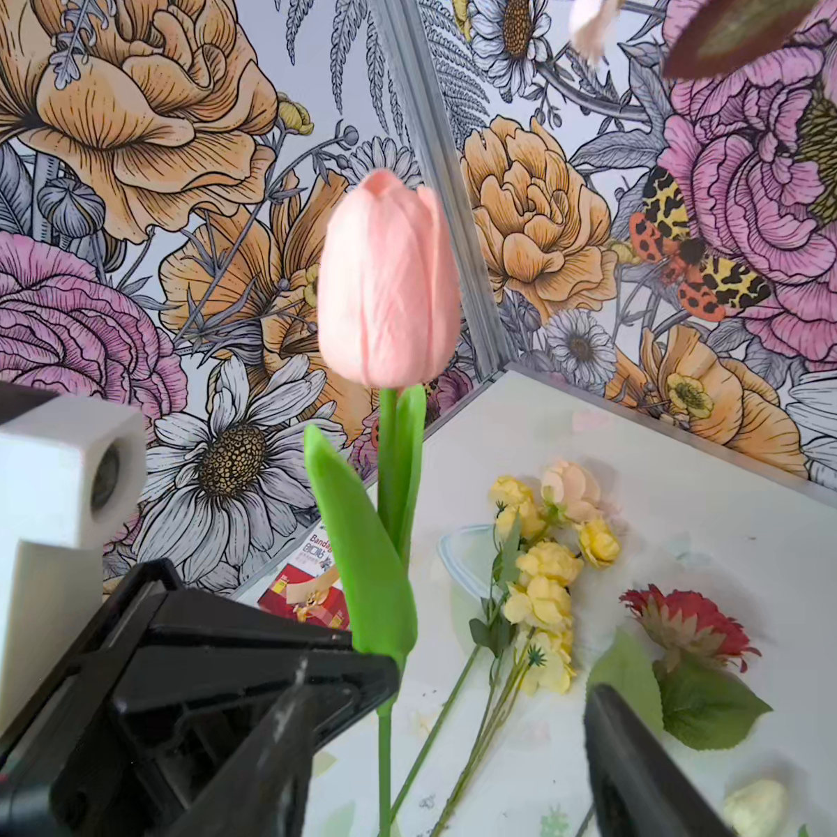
> How far does the camera sit from the tulip at 388,290? (in cm) Use a full sentence.
The distance from the camera to the tulip at 388,290 comes out to 11.1 centimeters.
> How far do I shift left or right to line up with the tulip at 388,290? (in cm) Use a full sentence.
Measured left/right from the fingertips, the tulip at 388,290 sits 1.5 centimeters left.
> For alignment with the tulip at 388,290, how much vertical motion in the tool frame does the gripper need? (in cm) Use a full sentence.
In the gripper's frame, the tulip at 388,290 sits relative to its pointing line, up or down, at 6.7 centimeters up.
